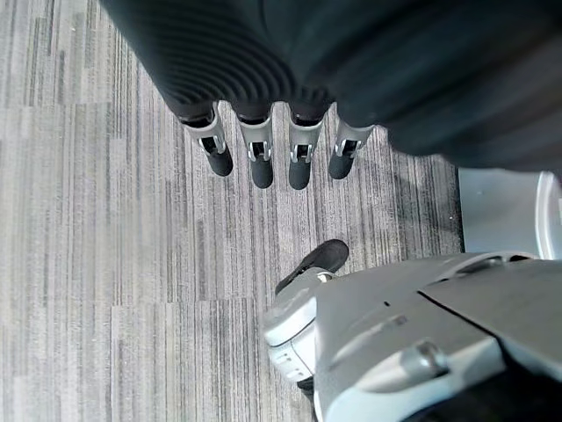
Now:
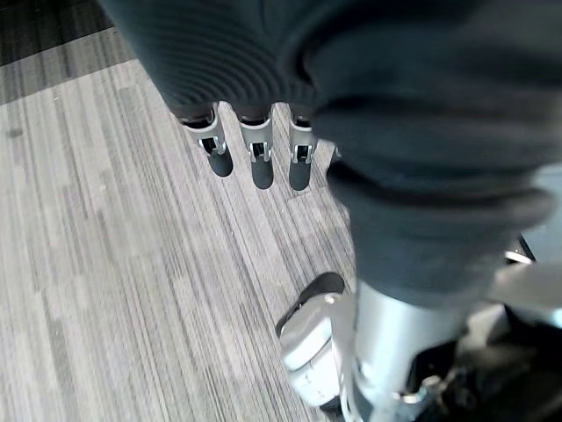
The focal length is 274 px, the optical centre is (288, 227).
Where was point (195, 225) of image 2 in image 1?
[147, 93]
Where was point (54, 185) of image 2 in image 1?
[29, 15]
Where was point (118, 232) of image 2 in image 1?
[73, 77]
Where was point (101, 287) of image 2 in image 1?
[43, 124]
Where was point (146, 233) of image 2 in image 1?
[98, 85]
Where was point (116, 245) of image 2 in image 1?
[67, 89]
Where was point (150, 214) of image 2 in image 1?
[107, 69]
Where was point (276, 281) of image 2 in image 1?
[207, 171]
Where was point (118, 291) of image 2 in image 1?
[58, 132]
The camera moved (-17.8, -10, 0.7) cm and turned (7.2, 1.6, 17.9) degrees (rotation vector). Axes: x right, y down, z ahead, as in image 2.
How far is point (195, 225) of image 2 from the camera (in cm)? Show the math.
Same point in image 1: (147, 93)
Lens distortion: small
Corrected for the turn = (147, 93) rotated by (-7.2, -1.6, -17.9) degrees = (115, 180)
Shift in x = 115 − 195 = -80 px
Pixels from centre = 115 − 288 = -173 px
Depth = (focal length × move right − pixels from centre × move ahead) ÷ shift = (274 × (-17.8) − (-173) × 0.7) ÷ (-80) = (-4877.2 − (-121.1)) ÷ (-80) = -4756.1 ÷ (-80) = 59.5 cm
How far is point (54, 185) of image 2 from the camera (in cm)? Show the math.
Same point in image 1: (29, 15)
Lens distortion: too large to triangulate
Depth by eye ≈ 61.9 cm
